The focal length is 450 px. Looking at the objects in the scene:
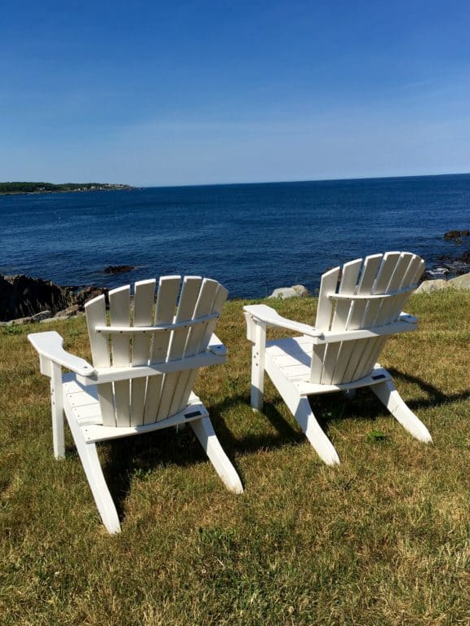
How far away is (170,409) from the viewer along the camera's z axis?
10.3 feet

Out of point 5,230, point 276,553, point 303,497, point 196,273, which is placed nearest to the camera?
point 276,553

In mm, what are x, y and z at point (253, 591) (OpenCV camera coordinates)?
(90, 1363, 2213)

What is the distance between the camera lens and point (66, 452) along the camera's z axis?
11.3 feet

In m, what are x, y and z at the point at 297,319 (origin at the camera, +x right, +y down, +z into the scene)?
(1.01, 0.11, 7.25)

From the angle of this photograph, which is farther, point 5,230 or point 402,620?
point 5,230

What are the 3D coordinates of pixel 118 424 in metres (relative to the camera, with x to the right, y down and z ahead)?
(-0.77, 0.73, 2.97)

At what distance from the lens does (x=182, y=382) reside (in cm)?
302

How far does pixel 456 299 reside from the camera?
26.0 ft

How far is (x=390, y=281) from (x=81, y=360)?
7.22 feet

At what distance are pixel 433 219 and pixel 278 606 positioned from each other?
48975 mm

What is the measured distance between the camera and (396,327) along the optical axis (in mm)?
3514

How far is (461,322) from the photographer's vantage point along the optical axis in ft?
21.5

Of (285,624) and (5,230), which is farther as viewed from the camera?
(5,230)

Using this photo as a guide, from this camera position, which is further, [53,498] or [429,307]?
[429,307]

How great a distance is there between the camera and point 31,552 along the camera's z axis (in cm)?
250

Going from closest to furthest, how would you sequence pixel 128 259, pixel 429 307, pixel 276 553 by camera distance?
1. pixel 276 553
2. pixel 429 307
3. pixel 128 259

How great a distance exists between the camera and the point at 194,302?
9.10 feet

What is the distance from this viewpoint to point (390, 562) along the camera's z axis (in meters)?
2.37

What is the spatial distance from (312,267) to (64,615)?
76.9 feet

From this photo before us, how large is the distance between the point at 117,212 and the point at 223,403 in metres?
76.9

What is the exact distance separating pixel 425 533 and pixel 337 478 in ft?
2.08

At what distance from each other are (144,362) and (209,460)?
1.04 meters
